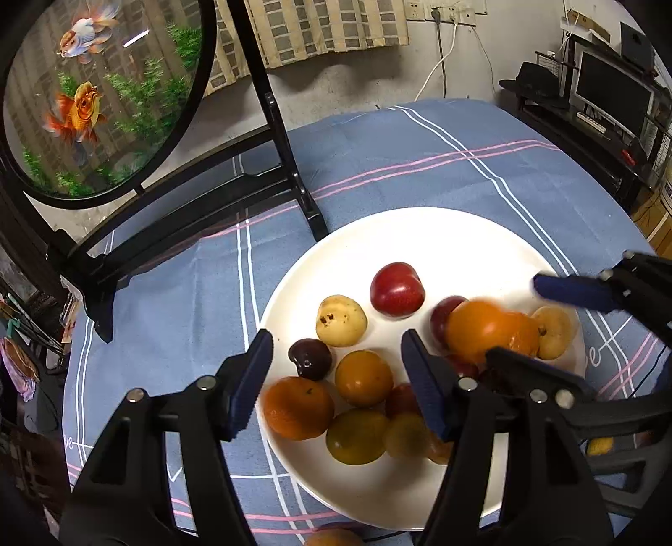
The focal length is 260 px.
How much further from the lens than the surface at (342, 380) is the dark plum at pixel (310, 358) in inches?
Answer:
roughly 0.9 inches
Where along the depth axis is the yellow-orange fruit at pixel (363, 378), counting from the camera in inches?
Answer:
roughly 5.7 inches
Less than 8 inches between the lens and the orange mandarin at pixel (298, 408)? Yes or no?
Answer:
yes
